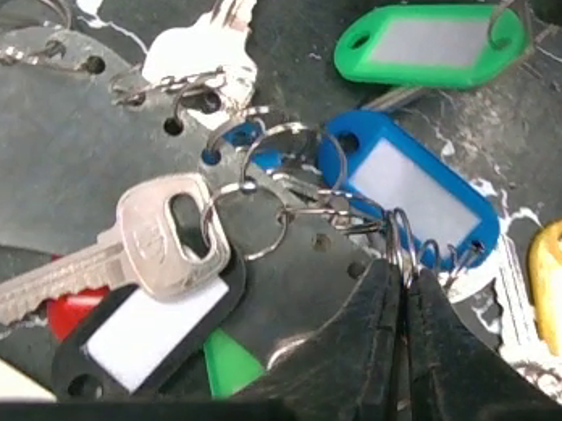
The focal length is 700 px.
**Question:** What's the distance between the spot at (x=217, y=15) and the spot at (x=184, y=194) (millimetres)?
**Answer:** about 45 mm

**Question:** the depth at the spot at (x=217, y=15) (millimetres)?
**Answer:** about 168 mm

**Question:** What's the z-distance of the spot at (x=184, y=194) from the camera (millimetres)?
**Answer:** about 154 mm

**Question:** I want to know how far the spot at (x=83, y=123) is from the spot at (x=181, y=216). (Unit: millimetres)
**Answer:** about 32 mm

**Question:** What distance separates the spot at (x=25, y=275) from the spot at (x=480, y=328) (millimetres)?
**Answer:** about 105 mm

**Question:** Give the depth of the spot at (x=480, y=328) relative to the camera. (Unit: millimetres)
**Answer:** about 170 mm

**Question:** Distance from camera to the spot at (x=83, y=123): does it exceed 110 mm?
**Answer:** yes

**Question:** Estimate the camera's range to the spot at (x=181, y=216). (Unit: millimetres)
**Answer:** about 153 mm

